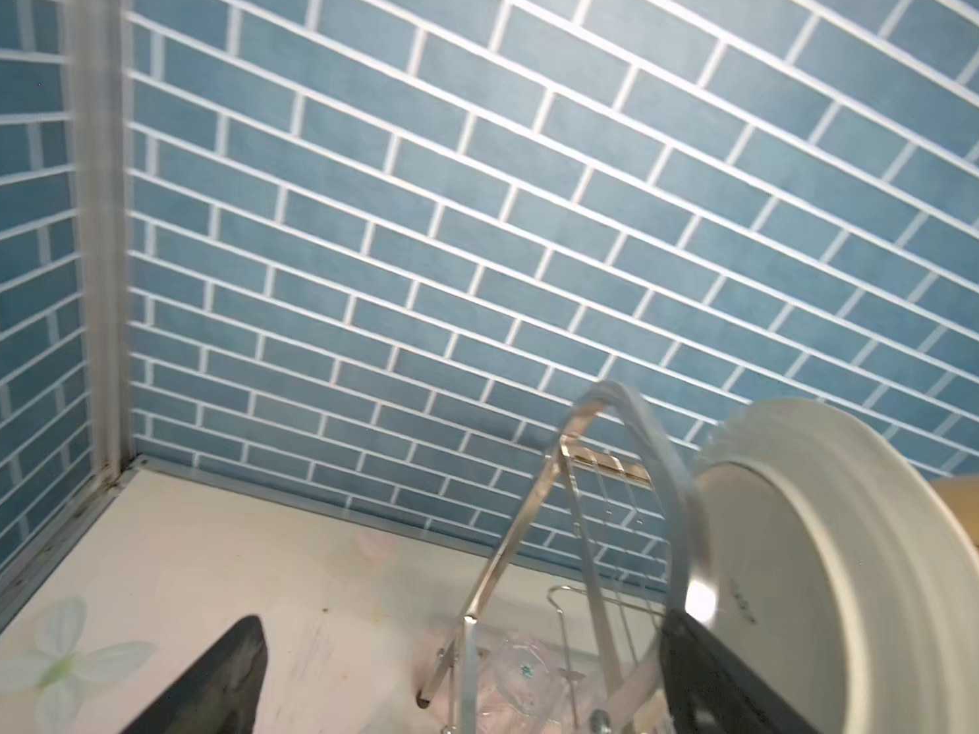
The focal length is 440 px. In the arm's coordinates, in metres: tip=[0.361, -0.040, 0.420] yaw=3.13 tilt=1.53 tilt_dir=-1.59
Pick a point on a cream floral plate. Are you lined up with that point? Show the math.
Cream floral plate: pixel (836, 560)
Where the gripper would land if lowered straight down: below the image
Offset right in the image ~ 0.160 m
Offset up in the image ~ 0.062 m
Image right, in the arm's axes = (cos(yaw), sin(yaw)) = (cos(3.13), sin(3.13)) = (-1.000, 0.012)
Image up, in the arm's axes = (-sin(yaw), cos(yaw)) = (-0.012, -1.000)
Move = offset right * image right + offset up * image up = 0.160 * (-1.000, 0.012) + 0.062 * (-0.012, -1.000) = (-0.161, -0.060) m
Target = tip + move = (0.361, -0.040) + (-0.161, -0.060) = (0.200, -0.100) m
Distance to move = sqrt((-0.161)**2 + (-0.060)**2) = 0.172 m
Lined up (within 0.02 m)? 0.172 >= 0.02, so no
